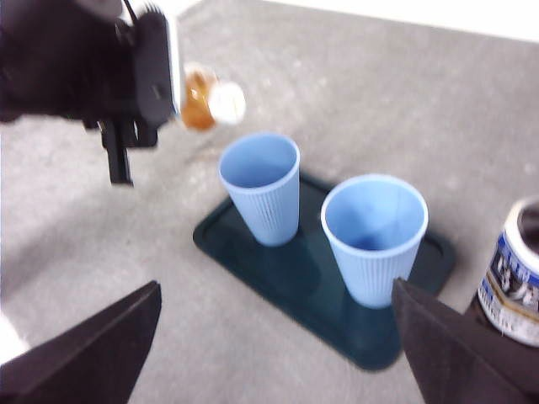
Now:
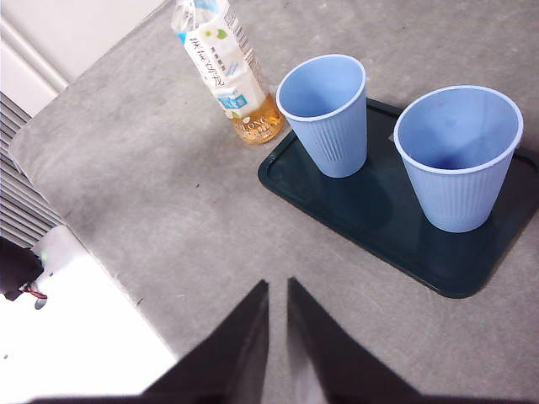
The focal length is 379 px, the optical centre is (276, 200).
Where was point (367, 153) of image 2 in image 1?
[299, 225]
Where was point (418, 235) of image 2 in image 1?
[341, 307]
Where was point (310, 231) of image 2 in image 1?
[240, 297]
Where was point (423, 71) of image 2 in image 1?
[351, 154]
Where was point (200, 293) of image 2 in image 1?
hidden
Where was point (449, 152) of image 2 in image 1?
[369, 232]
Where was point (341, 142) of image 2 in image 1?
[275, 214]
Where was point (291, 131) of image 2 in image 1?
[229, 197]
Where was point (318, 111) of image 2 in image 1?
[254, 182]
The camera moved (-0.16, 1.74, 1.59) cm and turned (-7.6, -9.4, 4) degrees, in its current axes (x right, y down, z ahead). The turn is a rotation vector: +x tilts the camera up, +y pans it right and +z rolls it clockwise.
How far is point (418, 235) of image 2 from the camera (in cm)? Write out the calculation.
In image 1: (341, 307)
Lens distortion: small
Corrected for the turn = (341, 307) rotated by (7.6, 9.4, -4) degrees = (411, 251)
Shift in y = 251 - 235 = 16 px
Pixels from centre = 251 - 200 = 51 px
Depth = (focal length * move down - pixels from centre * move ahead) / shift = (379 * 1.74 - 51 * 1.59) / 16 = (659.46 - 81.09) / 16 = 578.37 / 16 = 36.1 cm
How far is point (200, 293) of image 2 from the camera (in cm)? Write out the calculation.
In image 1: hidden, so can't triangulate
Depth by eye: about 40.8 cm
